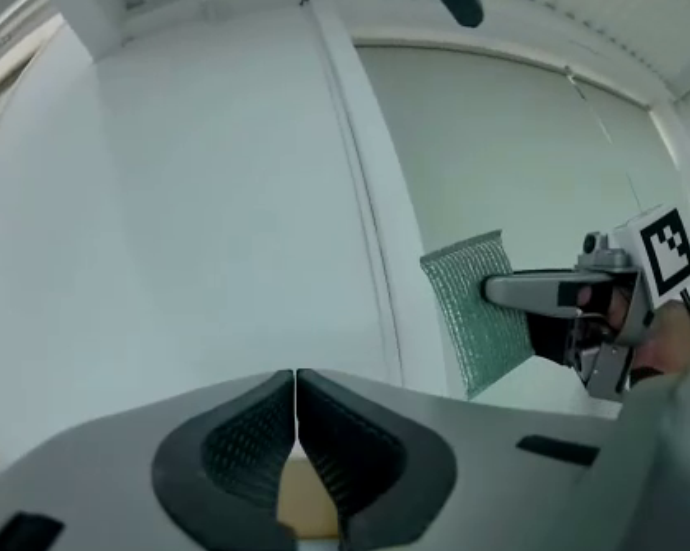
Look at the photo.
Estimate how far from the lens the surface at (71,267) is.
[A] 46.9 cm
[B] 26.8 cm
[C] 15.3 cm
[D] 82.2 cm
A
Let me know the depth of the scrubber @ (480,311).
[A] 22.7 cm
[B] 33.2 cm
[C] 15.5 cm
A
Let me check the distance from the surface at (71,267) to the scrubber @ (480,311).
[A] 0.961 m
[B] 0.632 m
A
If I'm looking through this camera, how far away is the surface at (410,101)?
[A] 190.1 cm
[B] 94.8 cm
B
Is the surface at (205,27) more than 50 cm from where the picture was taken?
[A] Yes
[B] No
A
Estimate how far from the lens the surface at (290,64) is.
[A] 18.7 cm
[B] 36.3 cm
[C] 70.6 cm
C
